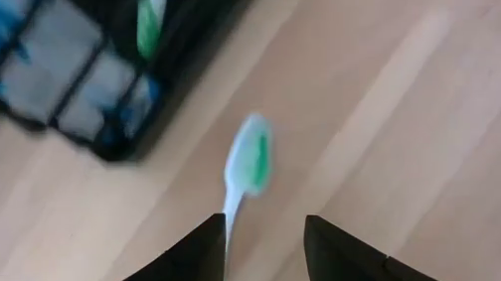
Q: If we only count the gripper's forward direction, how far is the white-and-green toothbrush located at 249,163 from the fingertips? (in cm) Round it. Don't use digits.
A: three centimetres
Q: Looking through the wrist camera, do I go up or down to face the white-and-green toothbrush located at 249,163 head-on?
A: up
